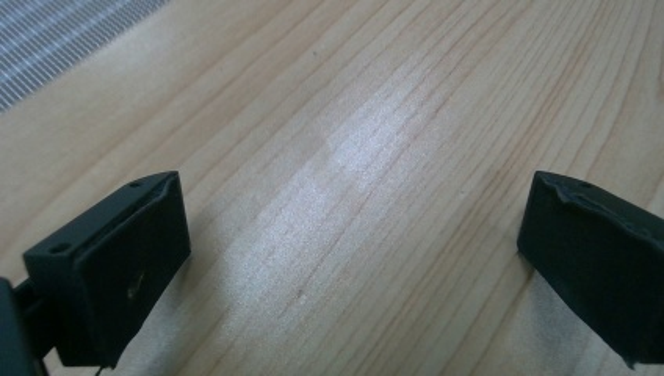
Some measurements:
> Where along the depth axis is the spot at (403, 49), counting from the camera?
about 5.0 inches
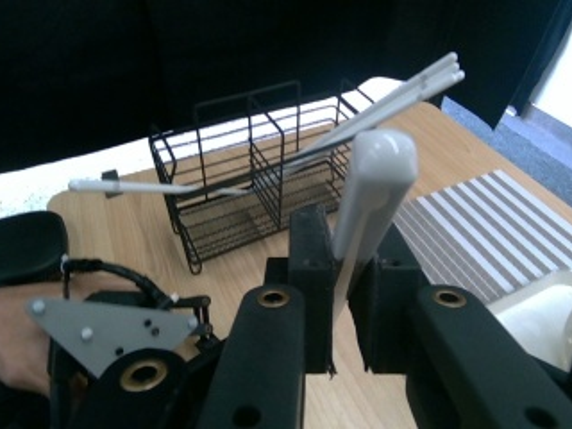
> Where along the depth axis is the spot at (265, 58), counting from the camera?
about 50.1 inches
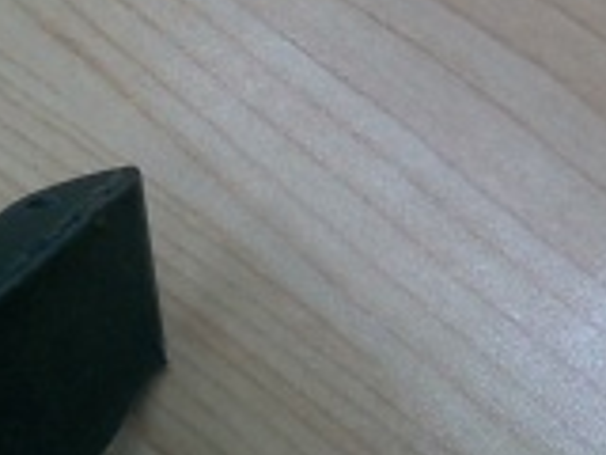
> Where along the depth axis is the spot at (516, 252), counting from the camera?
about 3.9 inches
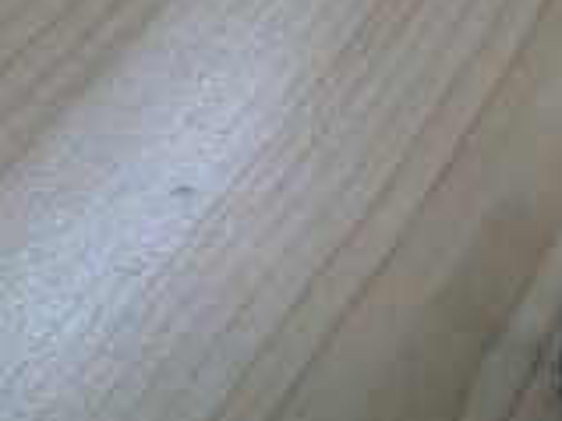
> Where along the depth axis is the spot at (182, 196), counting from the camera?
about 4.2 inches
